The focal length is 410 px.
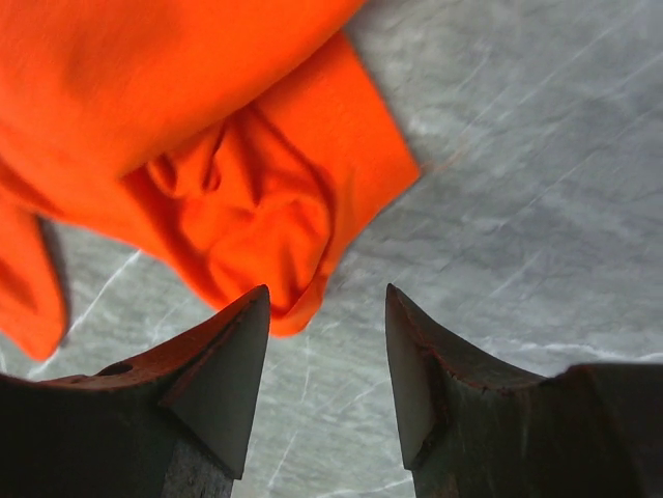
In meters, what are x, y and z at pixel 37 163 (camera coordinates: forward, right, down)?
(0.160, -0.120, -0.033)

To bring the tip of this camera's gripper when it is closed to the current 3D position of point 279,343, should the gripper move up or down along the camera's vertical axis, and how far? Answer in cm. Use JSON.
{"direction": "down", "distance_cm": 3.4}

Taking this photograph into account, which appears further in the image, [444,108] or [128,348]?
[128,348]

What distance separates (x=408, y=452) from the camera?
0.098 m

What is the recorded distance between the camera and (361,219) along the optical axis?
16.3 cm

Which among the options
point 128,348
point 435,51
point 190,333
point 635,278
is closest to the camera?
point 190,333

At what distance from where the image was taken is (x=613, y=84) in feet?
0.418

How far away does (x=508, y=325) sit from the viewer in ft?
0.618

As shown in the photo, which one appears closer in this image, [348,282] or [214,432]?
[214,432]

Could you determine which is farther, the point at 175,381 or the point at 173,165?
the point at 173,165

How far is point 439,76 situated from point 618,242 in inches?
3.78

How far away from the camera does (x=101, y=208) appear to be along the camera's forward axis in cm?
17.1

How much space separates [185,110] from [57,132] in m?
0.037

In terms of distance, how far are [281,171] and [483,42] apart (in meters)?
0.079

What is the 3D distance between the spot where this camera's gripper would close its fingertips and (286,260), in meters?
0.027

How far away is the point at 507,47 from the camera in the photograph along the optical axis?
126 millimetres

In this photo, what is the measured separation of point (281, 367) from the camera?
9.12 inches

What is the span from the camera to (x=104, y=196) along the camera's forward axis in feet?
0.533

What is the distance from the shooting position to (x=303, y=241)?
161 mm

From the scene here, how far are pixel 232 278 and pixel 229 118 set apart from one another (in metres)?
0.068

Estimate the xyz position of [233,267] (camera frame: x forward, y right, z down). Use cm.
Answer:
(17.2, -4.5, 0.9)

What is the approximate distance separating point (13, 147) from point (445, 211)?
0.171 m

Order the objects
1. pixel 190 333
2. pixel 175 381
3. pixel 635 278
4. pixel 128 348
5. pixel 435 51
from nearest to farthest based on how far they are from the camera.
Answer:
1. pixel 175 381
2. pixel 190 333
3. pixel 435 51
4. pixel 635 278
5. pixel 128 348

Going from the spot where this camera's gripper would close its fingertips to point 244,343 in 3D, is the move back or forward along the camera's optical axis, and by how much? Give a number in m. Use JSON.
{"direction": "back", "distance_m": 0.037}

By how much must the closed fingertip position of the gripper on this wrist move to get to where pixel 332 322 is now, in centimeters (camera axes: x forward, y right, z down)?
(5.6, 0.1, 1.9)

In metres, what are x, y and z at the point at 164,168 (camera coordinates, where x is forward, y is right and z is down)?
(0.149, -0.065, -0.029)

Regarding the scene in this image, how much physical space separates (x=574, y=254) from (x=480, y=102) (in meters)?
0.075
